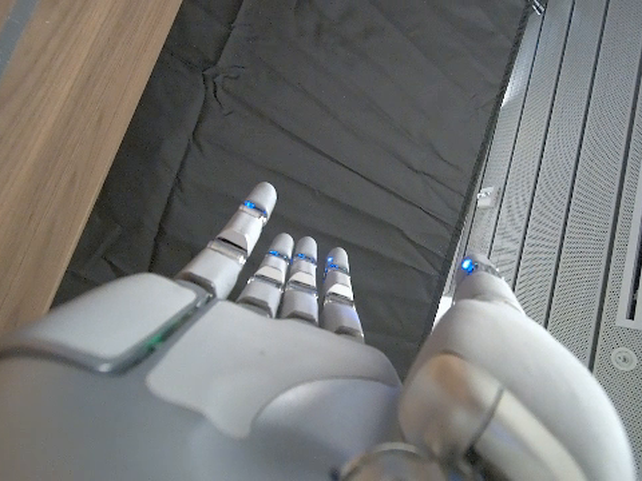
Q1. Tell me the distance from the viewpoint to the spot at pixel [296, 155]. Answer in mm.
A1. It's about 722 mm away.

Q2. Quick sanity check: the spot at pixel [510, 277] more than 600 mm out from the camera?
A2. yes

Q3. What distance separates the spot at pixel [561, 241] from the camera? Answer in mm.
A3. 1307 mm, roughly.

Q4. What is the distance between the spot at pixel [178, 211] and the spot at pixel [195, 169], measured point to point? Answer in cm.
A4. I'd say 8.6 cm.

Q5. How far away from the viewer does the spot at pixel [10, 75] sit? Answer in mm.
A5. 278 mm or so.

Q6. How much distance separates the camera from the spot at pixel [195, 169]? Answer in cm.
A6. The depth is 63.4 cm.

